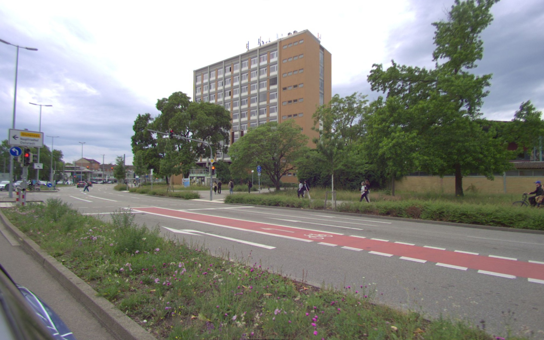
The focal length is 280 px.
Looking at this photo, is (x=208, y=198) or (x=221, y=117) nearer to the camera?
(x=208, y=198)

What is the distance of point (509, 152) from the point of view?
1887 cm

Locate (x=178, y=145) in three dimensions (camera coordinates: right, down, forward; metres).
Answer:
(-18.05, -4.58, 56.90)

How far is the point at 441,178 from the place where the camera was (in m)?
30.3

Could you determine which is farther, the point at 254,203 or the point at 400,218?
the point at 254,203

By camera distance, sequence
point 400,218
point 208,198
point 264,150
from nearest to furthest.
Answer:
point 400,218 → point 208,198 → point 264,150

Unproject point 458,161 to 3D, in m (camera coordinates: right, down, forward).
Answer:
(13.97, -0.54, 20.67)

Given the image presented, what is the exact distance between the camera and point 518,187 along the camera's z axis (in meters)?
26.7

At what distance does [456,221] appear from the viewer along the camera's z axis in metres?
12.5

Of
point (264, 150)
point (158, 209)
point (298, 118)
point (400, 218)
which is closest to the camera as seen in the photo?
point (400, 218)

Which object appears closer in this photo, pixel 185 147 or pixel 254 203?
pixel 254 203

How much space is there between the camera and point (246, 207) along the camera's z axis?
19930 mm

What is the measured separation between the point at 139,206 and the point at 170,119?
40.3m

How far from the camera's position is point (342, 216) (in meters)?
14.7

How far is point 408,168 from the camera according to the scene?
814 inches

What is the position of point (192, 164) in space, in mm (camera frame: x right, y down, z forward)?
(-15019, -839, 56363)

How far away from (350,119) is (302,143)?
86.5 feet

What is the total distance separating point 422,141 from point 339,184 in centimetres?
1285

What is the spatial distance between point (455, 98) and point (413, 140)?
4.74m

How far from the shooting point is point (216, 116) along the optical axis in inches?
2374

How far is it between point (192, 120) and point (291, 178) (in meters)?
27.9

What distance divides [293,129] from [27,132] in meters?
21.4

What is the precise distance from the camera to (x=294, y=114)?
7093cm
